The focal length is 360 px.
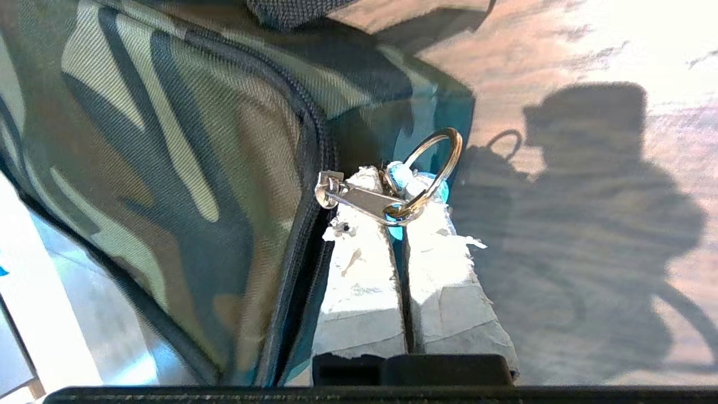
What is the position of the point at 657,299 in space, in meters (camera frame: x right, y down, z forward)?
(0.185, 0.059, 0.225)

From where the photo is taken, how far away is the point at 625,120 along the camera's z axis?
0.677ft

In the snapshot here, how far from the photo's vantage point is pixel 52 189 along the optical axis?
0.238m

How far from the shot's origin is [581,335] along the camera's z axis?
0.258 m

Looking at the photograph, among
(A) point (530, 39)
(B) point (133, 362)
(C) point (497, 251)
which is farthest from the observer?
(B) point (133, 362)

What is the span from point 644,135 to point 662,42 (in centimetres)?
4.8

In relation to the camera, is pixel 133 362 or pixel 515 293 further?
pixel 133 362

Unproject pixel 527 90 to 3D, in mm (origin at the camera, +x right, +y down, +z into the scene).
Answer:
(106, -73, 230)

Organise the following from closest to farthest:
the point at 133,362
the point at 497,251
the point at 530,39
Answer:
the point at 530,39
the point at 497,251
the point at 133,362

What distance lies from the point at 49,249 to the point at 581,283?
126.6cm

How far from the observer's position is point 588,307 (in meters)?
0.249

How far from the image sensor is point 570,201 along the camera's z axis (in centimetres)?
23.6

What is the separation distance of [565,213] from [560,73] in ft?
0.294

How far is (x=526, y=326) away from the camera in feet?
0.918

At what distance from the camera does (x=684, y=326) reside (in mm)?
221

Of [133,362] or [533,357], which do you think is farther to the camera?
[133,362]

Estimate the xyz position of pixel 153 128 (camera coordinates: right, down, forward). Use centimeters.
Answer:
(-10.8, -4.0, 18.9)

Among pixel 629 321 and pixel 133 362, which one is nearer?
pixel 629 321

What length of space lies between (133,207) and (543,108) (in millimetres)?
259

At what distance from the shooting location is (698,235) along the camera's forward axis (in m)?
0.204

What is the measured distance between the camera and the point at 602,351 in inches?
9.96

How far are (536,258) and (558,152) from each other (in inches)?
3.07

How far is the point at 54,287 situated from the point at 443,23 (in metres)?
1.385
